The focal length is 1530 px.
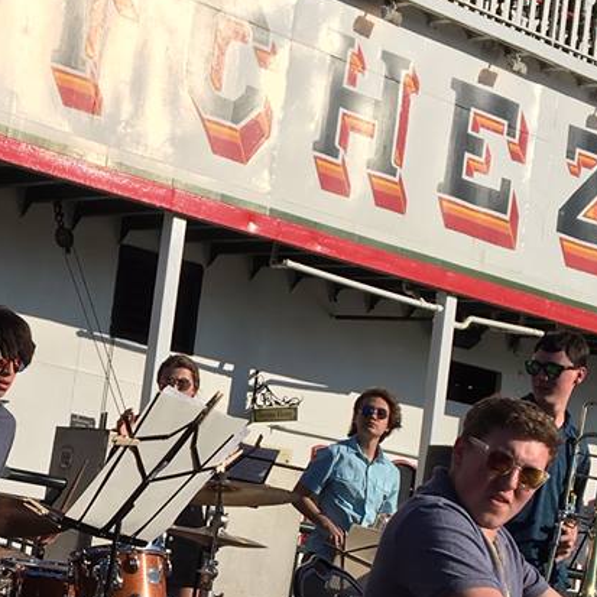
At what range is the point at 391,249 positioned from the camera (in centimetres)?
1644

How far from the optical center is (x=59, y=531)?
18.0 feet

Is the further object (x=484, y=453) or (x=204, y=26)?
(x=204, y=26)

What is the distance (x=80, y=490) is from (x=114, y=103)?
392 inches

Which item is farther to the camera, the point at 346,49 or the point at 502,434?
the point at 346,49

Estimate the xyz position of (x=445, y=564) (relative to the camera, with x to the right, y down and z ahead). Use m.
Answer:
(0.38, 0.68, 3.86)

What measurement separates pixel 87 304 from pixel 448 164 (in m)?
4.30

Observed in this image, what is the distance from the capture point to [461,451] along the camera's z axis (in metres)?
4.14

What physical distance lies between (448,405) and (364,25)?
5.02 metres

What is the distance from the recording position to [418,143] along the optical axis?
16815mm

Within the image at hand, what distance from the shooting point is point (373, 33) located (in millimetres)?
16480

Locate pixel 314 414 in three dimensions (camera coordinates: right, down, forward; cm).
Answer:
(18, 134, 1766)

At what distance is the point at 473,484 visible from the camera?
4094mm

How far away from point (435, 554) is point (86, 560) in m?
2.00

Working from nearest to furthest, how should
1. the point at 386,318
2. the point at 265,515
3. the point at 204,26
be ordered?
the point at 265,515 < the point at 204,26 < the point at 386,318

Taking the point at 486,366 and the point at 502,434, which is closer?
the point at 502,434

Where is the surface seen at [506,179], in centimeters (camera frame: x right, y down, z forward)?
(236, -133, 1757)

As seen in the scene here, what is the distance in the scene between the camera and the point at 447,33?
675 inches

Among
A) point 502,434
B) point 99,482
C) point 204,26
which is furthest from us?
point 204,26

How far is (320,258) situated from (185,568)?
8228 millimetres

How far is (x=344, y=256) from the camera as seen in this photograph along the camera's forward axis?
52.6ft

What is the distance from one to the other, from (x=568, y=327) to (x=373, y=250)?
3103 millimetres

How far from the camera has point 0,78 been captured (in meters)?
13.8
